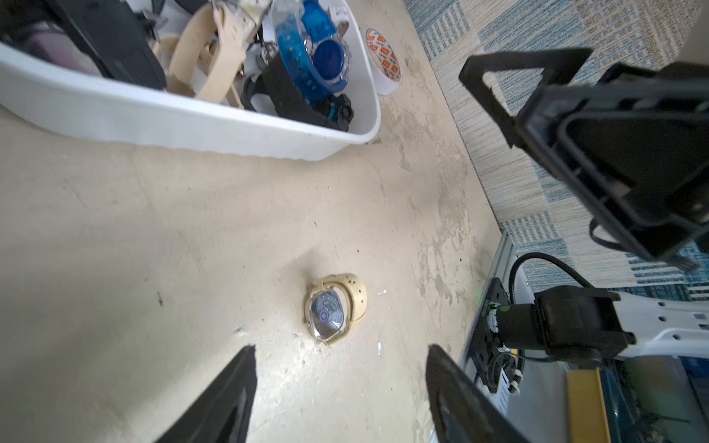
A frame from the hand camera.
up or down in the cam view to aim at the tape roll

Up

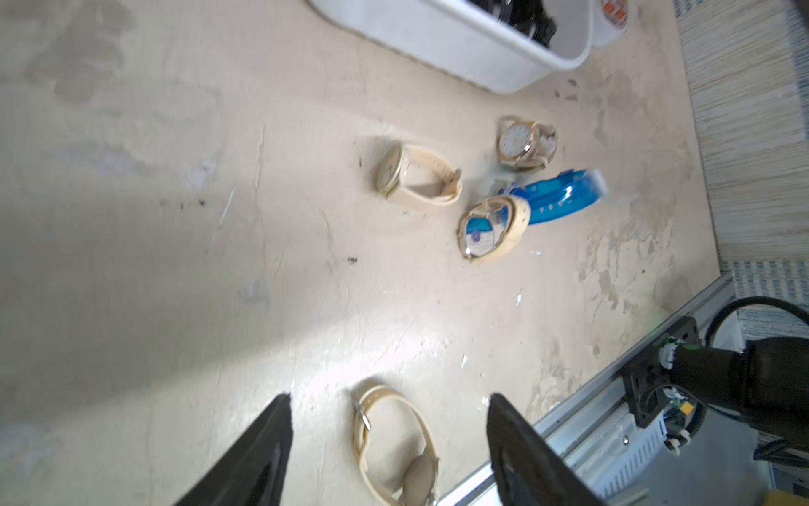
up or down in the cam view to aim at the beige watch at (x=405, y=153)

Up

